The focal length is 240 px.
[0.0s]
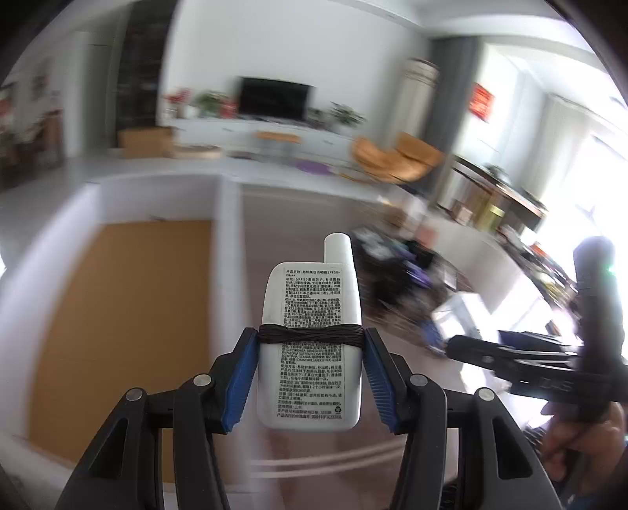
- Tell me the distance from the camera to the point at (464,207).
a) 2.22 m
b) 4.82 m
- a
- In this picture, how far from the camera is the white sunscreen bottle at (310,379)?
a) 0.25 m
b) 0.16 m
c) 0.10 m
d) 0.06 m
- c
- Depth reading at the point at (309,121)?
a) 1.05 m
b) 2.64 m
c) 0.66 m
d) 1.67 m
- b
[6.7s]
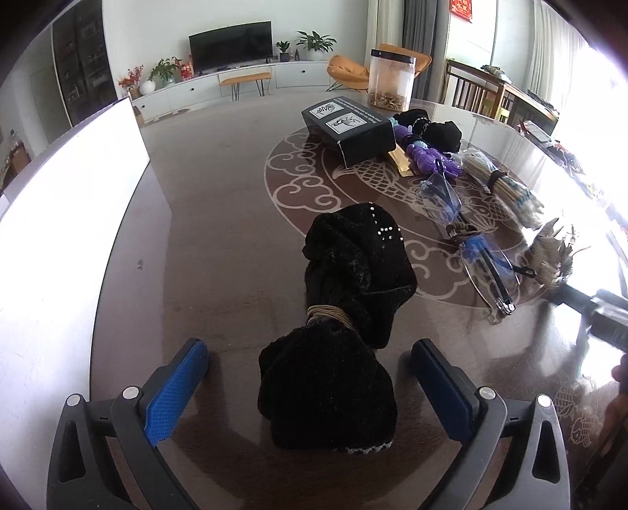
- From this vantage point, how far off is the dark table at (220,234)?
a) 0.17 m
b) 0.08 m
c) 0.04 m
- a
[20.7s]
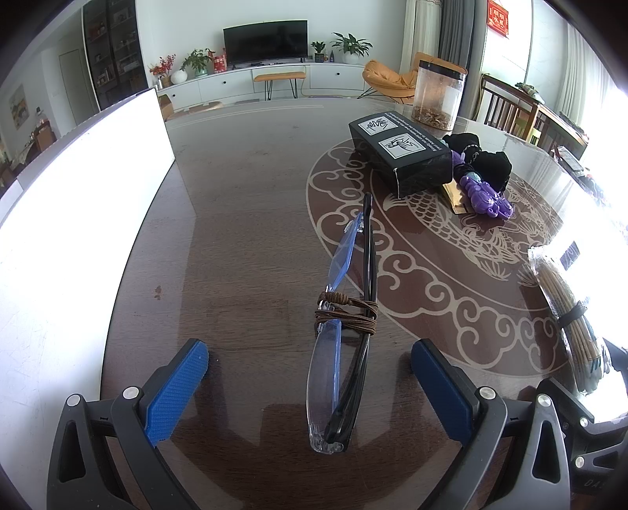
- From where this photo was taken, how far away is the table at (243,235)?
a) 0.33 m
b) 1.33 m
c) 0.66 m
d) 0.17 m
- d
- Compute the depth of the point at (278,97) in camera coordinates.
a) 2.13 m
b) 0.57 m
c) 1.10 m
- a
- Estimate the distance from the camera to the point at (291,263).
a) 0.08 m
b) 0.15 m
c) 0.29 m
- b
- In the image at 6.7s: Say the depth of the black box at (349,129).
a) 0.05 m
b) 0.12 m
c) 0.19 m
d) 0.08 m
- c
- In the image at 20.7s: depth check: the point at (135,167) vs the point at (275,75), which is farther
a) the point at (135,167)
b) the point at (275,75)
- b
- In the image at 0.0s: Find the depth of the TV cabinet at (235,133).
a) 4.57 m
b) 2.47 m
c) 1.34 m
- b
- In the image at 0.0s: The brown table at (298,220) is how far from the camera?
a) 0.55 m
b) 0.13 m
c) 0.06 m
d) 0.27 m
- a
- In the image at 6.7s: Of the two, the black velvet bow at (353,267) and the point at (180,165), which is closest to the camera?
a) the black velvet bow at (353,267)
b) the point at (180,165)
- a
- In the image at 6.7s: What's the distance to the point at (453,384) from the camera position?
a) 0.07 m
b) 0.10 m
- a
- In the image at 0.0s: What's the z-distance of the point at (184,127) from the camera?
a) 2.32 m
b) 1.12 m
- a
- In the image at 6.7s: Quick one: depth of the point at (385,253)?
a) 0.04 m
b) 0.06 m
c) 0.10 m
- c
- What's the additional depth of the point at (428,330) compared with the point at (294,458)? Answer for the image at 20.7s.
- 0.04 m
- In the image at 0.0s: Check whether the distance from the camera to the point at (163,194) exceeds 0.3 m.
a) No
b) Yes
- b
